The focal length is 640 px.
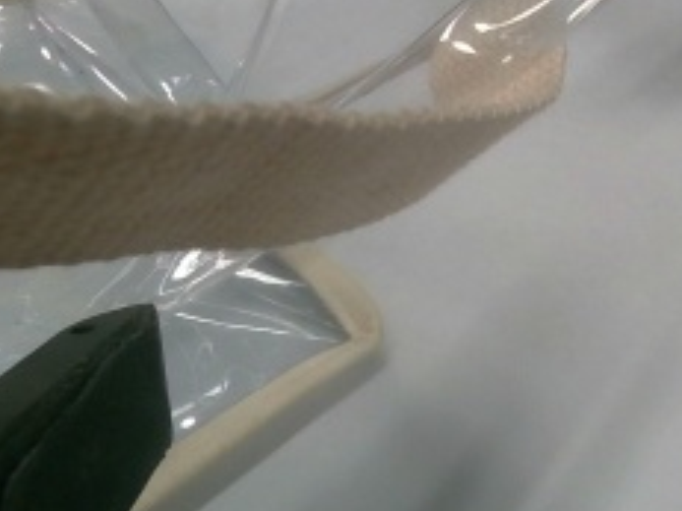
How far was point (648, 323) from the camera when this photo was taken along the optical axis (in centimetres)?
19.6

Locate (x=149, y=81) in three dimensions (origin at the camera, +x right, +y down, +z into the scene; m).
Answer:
(-0.075, -0.069, 0.266)

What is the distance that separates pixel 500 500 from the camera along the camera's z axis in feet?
0.498

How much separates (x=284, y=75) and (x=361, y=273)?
116 millimetres

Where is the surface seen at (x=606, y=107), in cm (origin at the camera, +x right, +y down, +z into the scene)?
(12.1, -6.7, 28.4)

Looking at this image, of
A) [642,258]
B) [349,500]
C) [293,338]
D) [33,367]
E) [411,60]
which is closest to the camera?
[33,367]

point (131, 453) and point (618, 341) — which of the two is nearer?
point (131, 453)

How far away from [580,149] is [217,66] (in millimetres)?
155

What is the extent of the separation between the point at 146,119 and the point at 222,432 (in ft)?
0.393

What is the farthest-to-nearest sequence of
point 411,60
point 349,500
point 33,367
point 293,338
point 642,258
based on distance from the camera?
1. point 411,60
2. point 642,258
3. point 293,338
4. point 349,500
5. point 33,367

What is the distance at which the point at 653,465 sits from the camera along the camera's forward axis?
0.529ft

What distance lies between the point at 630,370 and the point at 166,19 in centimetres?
24.7

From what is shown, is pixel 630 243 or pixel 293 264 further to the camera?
pixel 630 243

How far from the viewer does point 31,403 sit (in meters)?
0.067

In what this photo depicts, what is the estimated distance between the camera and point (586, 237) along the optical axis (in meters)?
0.222

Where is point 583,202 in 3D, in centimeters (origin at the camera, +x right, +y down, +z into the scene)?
(9.1, -2.0, 23.5)

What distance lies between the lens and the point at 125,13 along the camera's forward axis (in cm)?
30.1

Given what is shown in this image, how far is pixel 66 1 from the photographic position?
11.89 inches

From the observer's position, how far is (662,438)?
16.7 cm

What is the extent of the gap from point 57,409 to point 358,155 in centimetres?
4.0

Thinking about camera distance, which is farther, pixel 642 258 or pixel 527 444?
pixel 642 258

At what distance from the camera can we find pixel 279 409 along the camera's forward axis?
0.156 meters

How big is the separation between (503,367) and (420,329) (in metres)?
0.026
